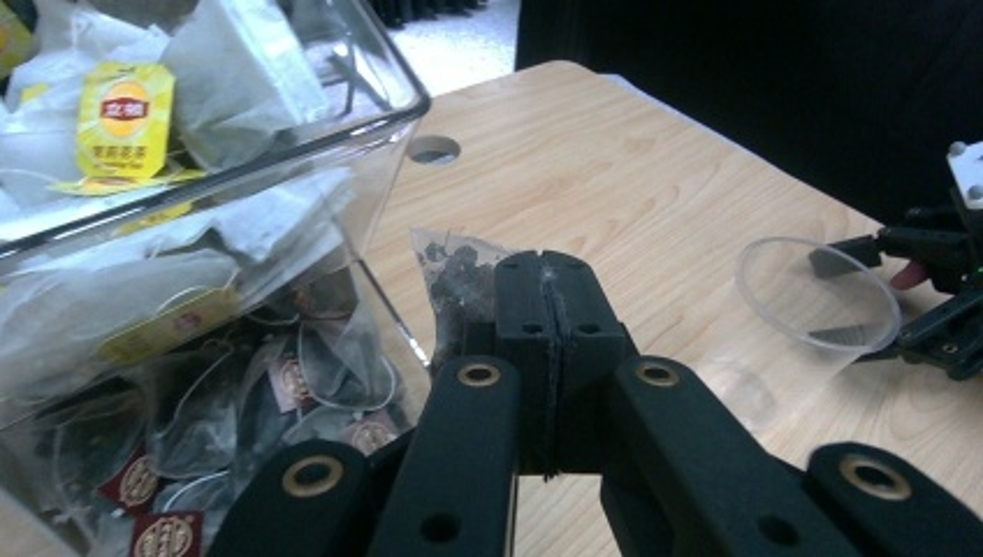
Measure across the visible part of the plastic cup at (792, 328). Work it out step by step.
Physical size ≈ 6.3 cm
Edges: (740, 262), (830, 377)
Size in the image = √((830 - 740)² + (377 - 262)²) = 146 px
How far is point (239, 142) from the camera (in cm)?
14.0
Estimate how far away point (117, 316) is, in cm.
11.1
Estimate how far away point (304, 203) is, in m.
0.134
